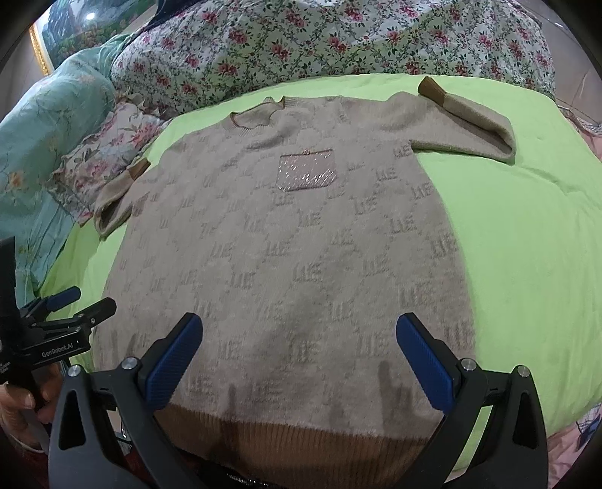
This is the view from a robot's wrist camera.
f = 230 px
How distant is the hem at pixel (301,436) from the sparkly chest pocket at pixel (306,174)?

29.4 centimetres

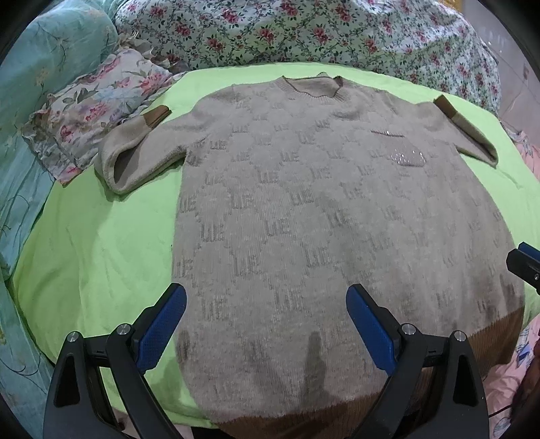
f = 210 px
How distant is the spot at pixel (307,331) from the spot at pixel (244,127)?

29.3 centimetres

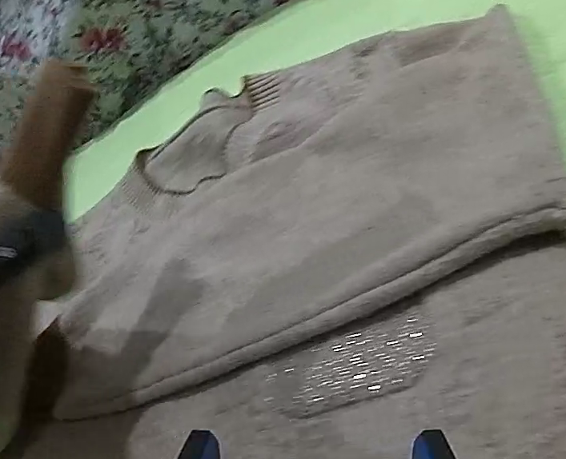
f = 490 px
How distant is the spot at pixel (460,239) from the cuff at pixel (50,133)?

19.6 centimetres

